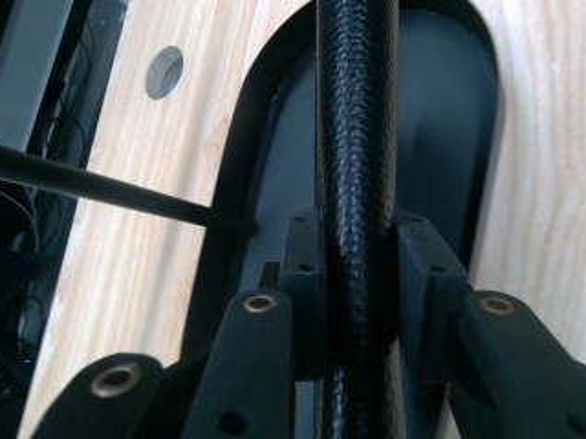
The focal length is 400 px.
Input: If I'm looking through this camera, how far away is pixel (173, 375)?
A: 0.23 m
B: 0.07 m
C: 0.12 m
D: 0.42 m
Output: B
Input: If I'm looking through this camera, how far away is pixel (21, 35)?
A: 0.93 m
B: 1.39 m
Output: B
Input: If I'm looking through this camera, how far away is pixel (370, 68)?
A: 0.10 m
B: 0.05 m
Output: A
